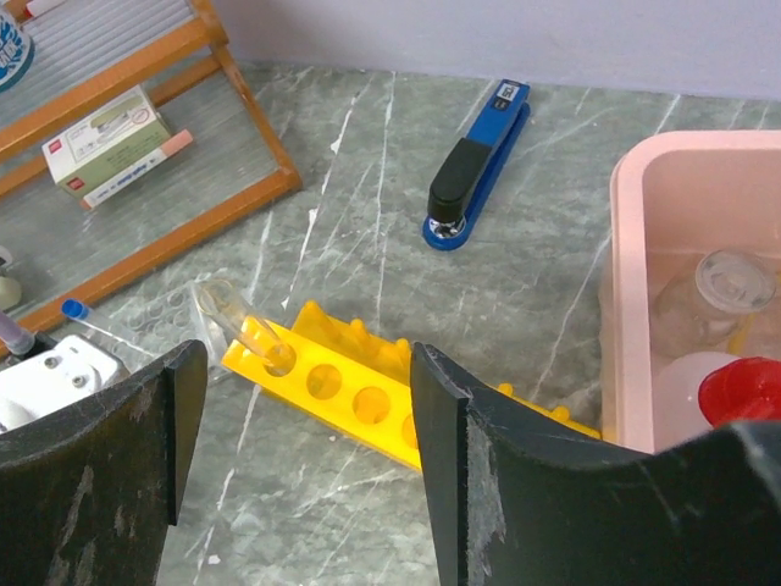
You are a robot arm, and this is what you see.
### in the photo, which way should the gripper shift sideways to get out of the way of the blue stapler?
Left

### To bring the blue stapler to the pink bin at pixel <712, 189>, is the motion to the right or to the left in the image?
Right

